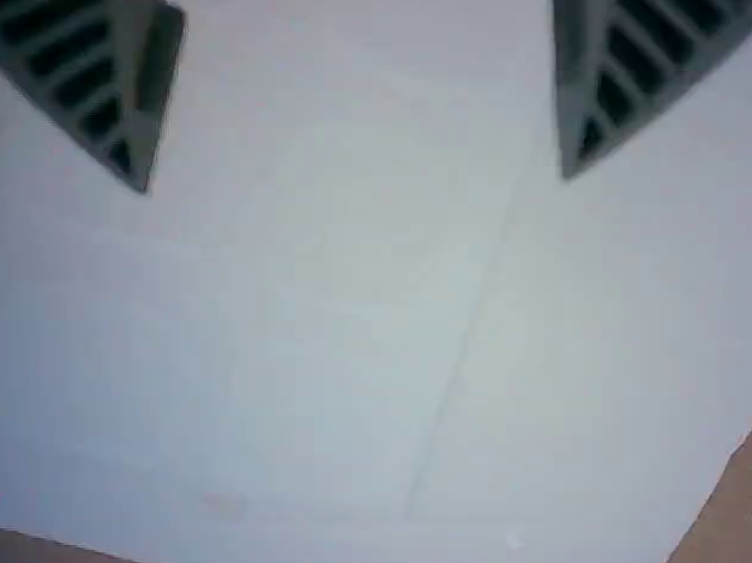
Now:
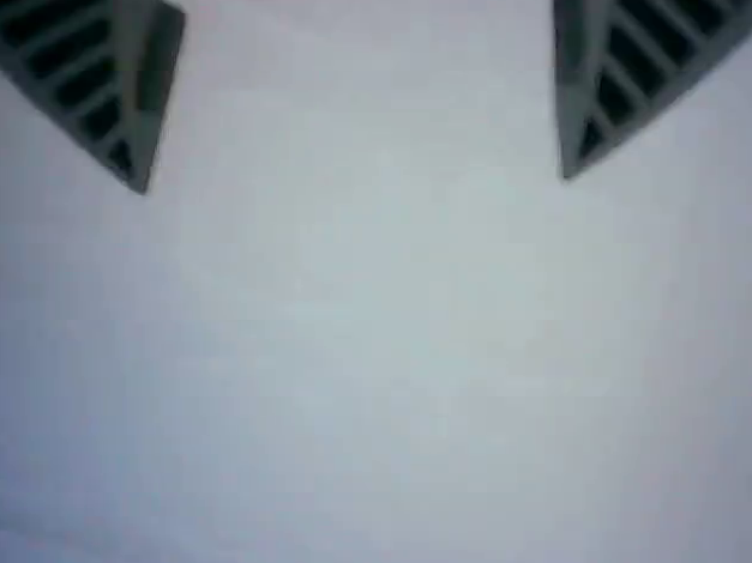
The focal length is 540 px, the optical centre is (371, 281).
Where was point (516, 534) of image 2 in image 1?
out of view
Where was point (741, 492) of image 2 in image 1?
out of view
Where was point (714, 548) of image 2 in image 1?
out of view
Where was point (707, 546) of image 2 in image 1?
out of view
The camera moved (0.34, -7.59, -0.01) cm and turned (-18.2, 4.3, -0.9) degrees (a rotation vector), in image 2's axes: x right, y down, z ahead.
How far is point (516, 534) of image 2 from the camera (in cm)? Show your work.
Match in image 1: out of view, so can't triangulate
Estimated depth ≈ 28.1 cm
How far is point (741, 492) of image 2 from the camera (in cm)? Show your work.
Match in image 1: out of view, so can't triangulate
Estimated depth ≈ 29.2 cm
